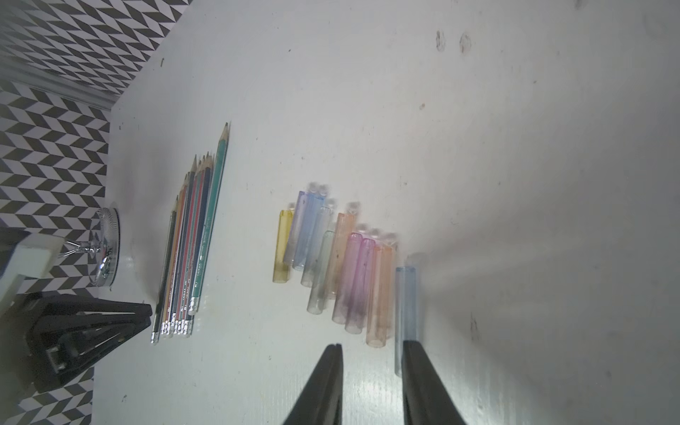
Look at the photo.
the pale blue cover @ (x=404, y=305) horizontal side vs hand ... Right
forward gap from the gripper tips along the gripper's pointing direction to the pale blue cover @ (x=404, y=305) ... 2.6cm
